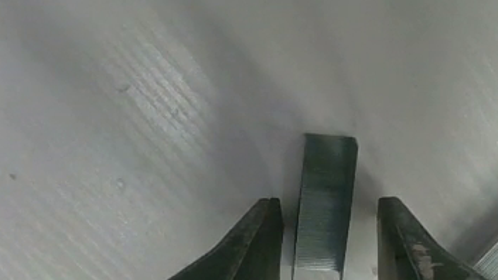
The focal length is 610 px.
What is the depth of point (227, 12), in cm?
13.9
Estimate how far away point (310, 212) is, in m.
0.15
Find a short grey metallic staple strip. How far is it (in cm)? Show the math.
Location: (328, 159)
Edges: (299, 204), (350, 210)
Span in the image = √((350 − 299)² + (210 − 204)²) = 51 px
True span ≈ 1.3 cm
Distance from the camera = focal length × true span / span in the image = 610 × 1.3 / 51 = 15.5 cm
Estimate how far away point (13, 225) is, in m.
0.15
